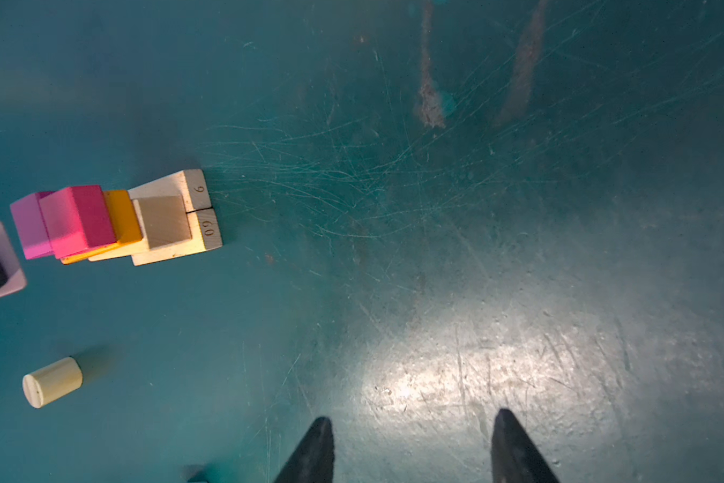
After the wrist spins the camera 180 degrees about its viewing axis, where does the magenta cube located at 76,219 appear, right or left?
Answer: right
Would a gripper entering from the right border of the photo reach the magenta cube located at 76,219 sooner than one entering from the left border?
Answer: no
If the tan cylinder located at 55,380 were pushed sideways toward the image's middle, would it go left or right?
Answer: right
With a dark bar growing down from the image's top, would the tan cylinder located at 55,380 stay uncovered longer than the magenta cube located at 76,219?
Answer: yes
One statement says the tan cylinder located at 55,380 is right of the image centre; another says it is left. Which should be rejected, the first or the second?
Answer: the first
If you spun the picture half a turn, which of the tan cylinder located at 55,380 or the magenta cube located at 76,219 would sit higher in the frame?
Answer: the tan cylinder
